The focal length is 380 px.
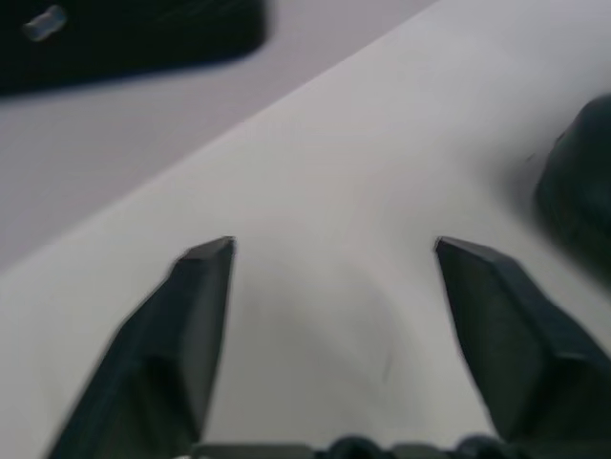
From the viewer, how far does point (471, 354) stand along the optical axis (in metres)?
0.084

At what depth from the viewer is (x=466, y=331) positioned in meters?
0.087

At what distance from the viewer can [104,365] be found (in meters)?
0.063

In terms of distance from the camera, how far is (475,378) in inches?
3.21

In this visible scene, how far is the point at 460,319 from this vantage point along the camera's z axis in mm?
90

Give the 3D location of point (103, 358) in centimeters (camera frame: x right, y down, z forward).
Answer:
(-3.4, 2.2, 6.4)

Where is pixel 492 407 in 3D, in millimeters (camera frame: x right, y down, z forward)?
(38, 36, 75)

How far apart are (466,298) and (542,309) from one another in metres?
0.022

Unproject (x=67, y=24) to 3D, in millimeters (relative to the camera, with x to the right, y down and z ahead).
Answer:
(-169, -147, 267)

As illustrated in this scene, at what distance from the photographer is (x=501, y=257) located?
78 mm

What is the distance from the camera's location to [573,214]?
169 millimetres

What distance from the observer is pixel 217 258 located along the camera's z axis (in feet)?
0.271

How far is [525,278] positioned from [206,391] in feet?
0.214

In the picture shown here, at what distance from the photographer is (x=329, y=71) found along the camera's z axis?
10.51 inches
